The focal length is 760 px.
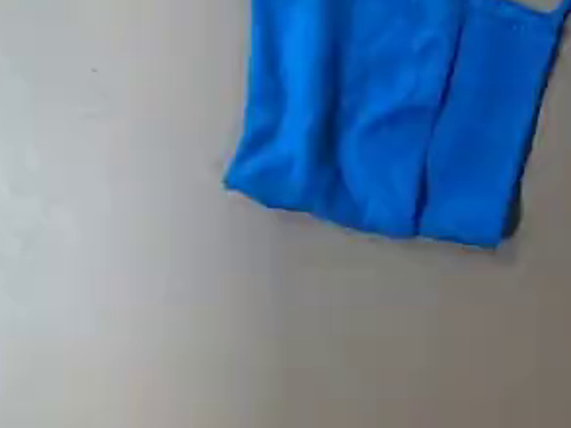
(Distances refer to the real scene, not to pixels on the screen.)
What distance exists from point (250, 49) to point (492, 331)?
0.753 feet

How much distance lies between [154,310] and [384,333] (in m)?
0.15

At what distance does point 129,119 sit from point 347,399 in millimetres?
224

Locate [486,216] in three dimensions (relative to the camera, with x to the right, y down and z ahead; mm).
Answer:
(121, 2, 443)

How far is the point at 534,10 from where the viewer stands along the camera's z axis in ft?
1.38

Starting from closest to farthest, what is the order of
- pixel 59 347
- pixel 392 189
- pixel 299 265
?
pixel 392 189 < pixel 299 265 < pixel 59 347

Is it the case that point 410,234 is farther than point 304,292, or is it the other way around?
point 304,292

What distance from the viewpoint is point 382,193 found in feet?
1.47

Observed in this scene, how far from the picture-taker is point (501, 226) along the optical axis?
44.2cm

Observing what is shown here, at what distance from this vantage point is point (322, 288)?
1.566 feet

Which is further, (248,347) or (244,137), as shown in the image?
(248,347)

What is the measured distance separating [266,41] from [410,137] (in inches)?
3.89

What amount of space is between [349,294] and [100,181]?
0.553 ft

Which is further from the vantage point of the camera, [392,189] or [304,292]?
[304,292]

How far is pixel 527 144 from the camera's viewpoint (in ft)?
1.44

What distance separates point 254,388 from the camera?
0.50 metres

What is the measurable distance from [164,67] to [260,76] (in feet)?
0.19

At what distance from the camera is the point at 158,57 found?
0.46 metres

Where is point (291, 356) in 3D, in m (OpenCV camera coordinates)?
(0.005, 0.093, 0.491)

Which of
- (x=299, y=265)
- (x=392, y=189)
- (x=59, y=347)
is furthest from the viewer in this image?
(x=59, y=347)

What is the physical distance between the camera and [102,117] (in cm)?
47.0

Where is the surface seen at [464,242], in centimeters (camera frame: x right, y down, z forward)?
(10.9, 1.7, 45.0)

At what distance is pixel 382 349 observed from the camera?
0.48 m
